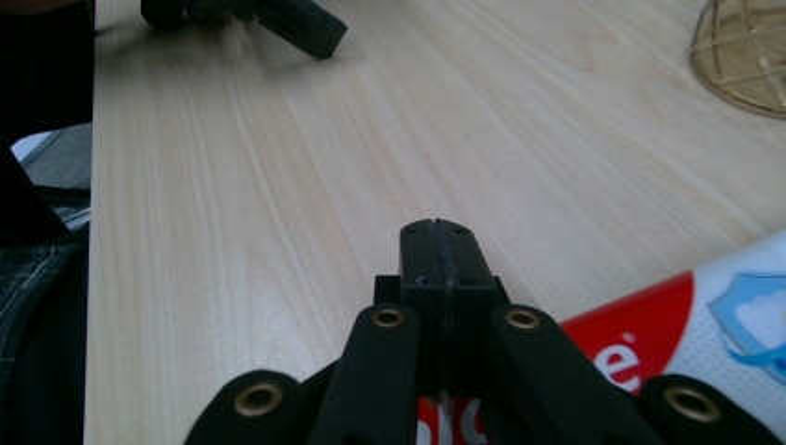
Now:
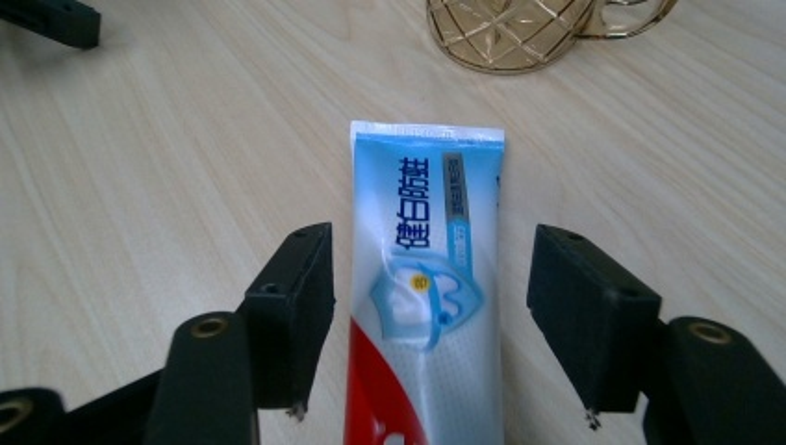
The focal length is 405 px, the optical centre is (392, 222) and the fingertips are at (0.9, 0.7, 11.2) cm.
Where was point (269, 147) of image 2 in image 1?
[509, 171]
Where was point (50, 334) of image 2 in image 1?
[277, 323]
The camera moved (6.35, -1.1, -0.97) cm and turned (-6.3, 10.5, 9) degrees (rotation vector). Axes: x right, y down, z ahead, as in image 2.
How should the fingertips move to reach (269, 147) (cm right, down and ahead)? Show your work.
In image 1: (509, 171)
Lens distortion: small
Corrected for the turn = (509, 171) rotated by (6.3, -10.5, -9) degrees = (421, 116)
Shift in x = 421 - 269 = 152 px
Pixels from centre = 421 - 392 = 29 px
Depth = (focal length * move right - pixels from centre * move ahead) / shift = (405 * 6.35 - 29 * (-0.97)) / 152 = (2571.75 - (-28.13)) / 152 = 2599.88 / 152 = 17.1 cm
Right of the camera = (x - centre x) * depth / focal length = (269 - 392) * 17.1 / 405 = -5.2 cm
Down from the camera = (y - centre y) * depth / focal length = (147 - 222) * 17.1 / 405 = -3.2 cm
Offset = (right, down, depth) - fingertips = (-5.2, -3.2, 17.1) - (0.9, 0.7, 11.2) = (-6.1, -3.9, 5.9) cm
Between the fingers? no
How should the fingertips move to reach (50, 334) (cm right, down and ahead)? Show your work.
In image 1: (277, 323)
Lens distortion: small
Corrected for the turn = (277, 323) rotated by (6.3, -10.5, -9) degrees = (211, 305)
Shift in x = 211 - 50 = 161 px
Pixels from centre = 211 - 392 = -181 px
Depth = (focal length * move right - pixels from centre * move ahead) / shift = (405 * 6.35 - (-181) * (-0.97)) / 161 = (2571.75 - 175.57) / 161 = 2396.18 / 161 = 14.9 cm
Right of the camera = (x - centre x) * depth / focal length = (50 - 392) * 14.9 / 405 = -12.6 cm
Down from the camera = (y - centre y) * depth / focal length = (334 - 222) * 14.9 / 405 = 4.1 cm
Offset = (right, down, depth) - fingertips = (-12.6, 4.1, 14.9) - (0.9, 0.7, 11.2) = (-13.5, 3.4, 3.7) cm
Between the fingers? no
